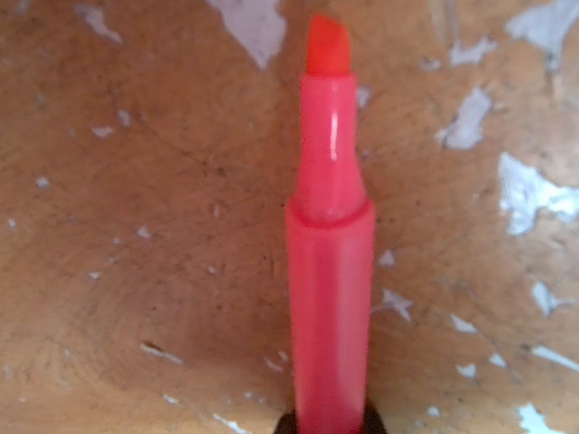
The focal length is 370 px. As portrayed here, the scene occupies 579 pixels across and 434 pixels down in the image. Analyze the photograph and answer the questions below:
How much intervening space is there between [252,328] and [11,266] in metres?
0.063

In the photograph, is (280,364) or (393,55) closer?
(393,55)

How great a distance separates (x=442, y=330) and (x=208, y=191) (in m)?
0.055

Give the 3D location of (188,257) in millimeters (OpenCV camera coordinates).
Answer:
(-22, 8, 84)

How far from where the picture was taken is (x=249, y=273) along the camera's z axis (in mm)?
82

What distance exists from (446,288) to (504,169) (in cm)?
2.4

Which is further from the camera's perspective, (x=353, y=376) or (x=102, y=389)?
(x=102, y=389)

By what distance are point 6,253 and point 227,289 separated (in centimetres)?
5.7

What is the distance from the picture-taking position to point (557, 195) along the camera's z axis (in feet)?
0.190

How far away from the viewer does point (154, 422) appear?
118 mm

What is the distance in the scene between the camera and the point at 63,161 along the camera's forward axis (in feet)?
0.267

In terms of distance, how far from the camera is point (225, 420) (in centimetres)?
10.8

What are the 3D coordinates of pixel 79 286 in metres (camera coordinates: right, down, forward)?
(-0.051, 0.016, 0.098)

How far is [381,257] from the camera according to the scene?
0.235 ft

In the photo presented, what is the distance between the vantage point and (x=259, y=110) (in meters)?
0.065

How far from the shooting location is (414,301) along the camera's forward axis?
7.4 cm

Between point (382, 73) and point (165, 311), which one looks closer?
point (382, 73)
